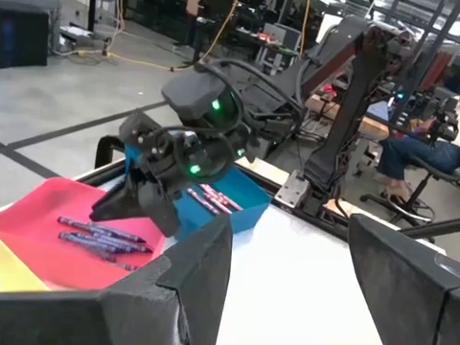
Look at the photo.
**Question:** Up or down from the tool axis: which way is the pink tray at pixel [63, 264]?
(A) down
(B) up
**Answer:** (A)

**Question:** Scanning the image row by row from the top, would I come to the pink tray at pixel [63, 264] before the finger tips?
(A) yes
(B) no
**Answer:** (B)

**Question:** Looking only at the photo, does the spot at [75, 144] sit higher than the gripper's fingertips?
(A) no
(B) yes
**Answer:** (B)

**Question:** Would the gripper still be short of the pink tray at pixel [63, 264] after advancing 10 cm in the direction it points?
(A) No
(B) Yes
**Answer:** (B)

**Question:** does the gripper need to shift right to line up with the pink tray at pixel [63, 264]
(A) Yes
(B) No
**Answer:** (B)

